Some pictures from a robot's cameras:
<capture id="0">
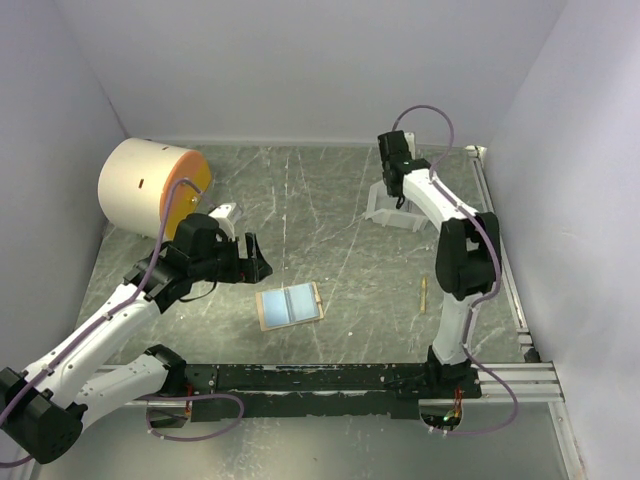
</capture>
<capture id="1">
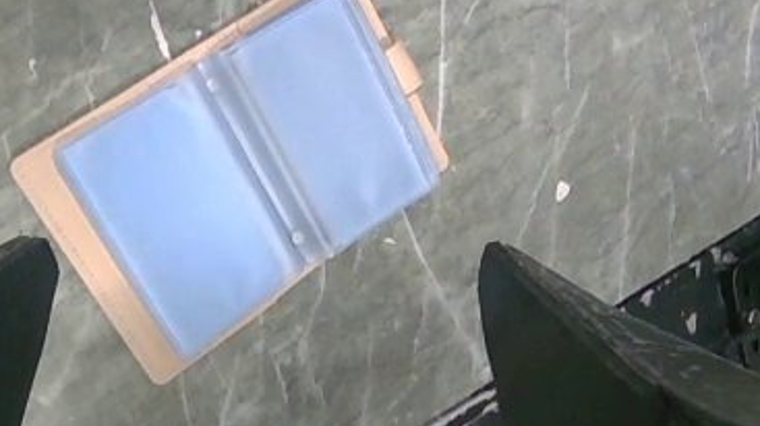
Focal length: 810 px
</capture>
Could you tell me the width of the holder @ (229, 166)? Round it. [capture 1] 0.10 m
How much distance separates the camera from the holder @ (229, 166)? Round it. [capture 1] 0.31 m
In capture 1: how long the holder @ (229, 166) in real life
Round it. 0.16 m
